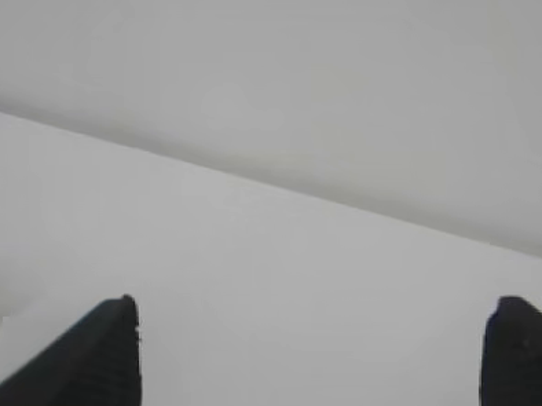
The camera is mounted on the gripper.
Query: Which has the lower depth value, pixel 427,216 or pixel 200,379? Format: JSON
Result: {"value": "pixel 200,379"}
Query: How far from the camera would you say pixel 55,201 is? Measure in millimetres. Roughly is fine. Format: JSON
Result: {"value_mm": 573}
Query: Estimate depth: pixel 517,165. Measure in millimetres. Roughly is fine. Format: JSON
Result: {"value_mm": 465}
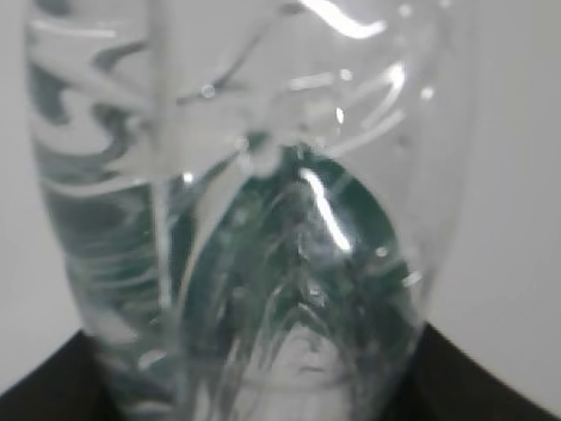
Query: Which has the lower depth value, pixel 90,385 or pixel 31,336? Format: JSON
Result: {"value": "pixel 90,385"}
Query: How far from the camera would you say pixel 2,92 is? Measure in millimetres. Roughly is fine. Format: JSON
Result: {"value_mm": 280}
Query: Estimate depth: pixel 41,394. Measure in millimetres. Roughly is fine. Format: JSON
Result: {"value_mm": 76}
